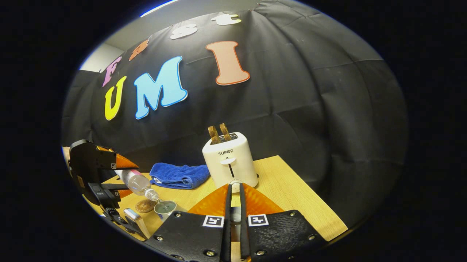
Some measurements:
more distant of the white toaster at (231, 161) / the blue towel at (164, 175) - the blue towel
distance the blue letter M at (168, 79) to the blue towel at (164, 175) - 52.4 centimetres
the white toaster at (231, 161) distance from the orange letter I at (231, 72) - 44.9 centimetres
